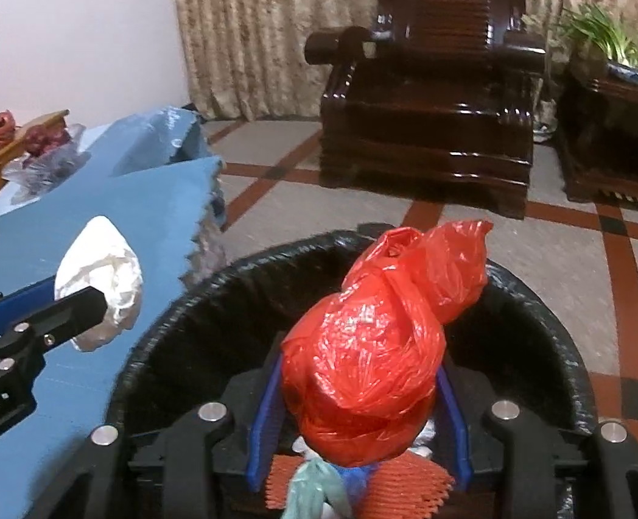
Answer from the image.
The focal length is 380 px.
Operator: does the crinkly red plastic bag near (371, 365) sit further than 0.19 m away from the lens
Return JSON.
Robot: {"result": false}
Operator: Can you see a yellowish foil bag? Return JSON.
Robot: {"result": false}
